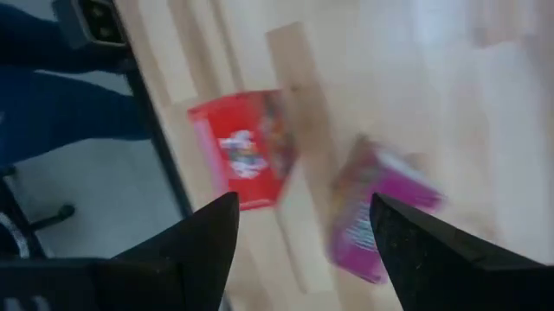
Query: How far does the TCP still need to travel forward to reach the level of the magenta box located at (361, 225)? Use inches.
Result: about 2.1 inches
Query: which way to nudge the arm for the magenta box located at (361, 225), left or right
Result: right
